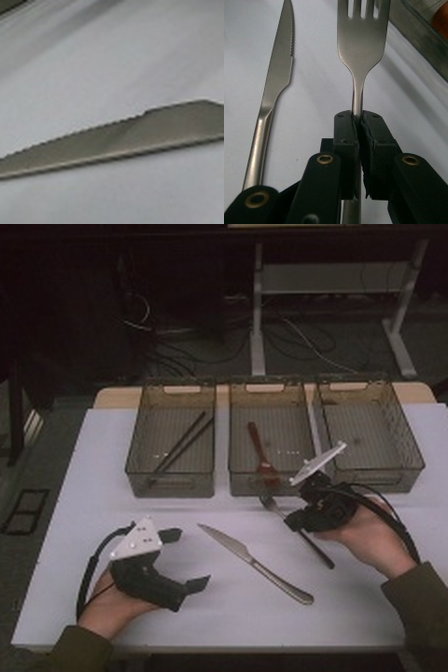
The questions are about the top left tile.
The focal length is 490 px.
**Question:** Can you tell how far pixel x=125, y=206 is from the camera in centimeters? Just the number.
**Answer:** 16.1

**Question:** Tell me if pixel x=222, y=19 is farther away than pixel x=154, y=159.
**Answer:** Yes.

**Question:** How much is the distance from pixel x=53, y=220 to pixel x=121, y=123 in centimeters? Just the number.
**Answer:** 4.7

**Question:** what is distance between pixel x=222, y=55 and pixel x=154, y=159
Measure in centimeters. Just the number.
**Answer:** 7.2

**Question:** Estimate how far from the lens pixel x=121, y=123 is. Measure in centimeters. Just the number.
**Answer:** 18.6

